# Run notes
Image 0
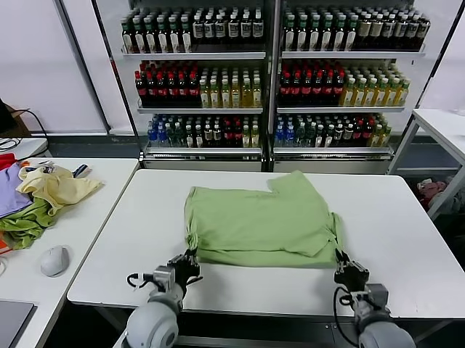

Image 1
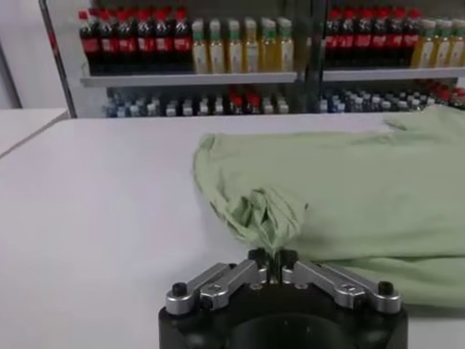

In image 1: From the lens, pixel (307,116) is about 0.58 metres away.
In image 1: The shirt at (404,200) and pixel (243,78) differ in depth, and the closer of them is the shirt at (404,200).
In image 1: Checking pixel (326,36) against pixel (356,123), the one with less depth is pixel (356,123).
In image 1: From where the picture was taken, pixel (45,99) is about 1.94 metres away.
